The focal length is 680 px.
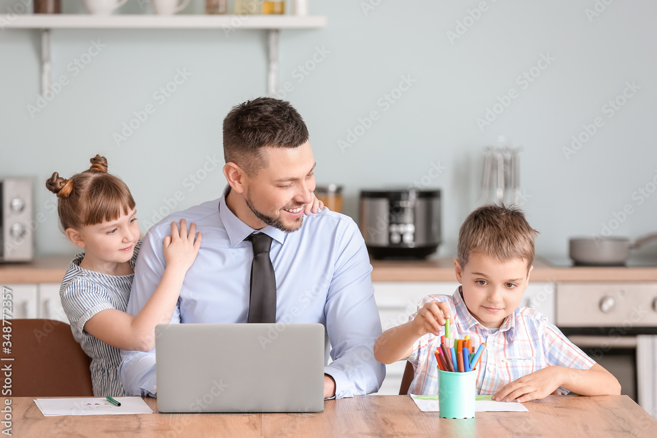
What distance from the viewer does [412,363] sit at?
1518 millimetres

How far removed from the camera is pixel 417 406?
50.4 inches

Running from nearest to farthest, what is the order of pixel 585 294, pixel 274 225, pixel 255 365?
pixel 255 365 < pixel 274 225 < pixel 585 294

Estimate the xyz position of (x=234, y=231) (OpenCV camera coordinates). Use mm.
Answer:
(-233, 31, 1667)

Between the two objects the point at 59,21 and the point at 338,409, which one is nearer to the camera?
the point at 338,409

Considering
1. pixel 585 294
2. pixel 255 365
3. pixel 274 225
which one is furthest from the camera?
pixel 585 294

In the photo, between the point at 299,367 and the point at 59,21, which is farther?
the point at 59,21

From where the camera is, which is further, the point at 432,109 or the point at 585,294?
the point at 432,109

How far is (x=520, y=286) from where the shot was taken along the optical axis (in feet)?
4.71

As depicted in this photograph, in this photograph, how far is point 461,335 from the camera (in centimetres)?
148

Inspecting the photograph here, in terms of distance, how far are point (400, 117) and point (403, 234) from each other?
579 mm

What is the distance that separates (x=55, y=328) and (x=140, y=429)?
0.62 metres

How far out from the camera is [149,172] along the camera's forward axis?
119 inches

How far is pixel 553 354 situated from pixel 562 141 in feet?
5.86

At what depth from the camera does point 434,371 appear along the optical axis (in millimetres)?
1481

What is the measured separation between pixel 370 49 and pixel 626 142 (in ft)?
4.05

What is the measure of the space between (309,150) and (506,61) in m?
1.72

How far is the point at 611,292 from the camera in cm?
256

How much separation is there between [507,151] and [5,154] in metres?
2.22

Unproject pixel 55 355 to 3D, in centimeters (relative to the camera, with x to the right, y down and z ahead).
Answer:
(-66, 33, 164)

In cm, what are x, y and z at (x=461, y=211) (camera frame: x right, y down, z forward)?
(61, -3, 310)

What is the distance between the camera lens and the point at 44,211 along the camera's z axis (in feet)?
9.82

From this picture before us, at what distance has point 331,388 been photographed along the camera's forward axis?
1.35 meters
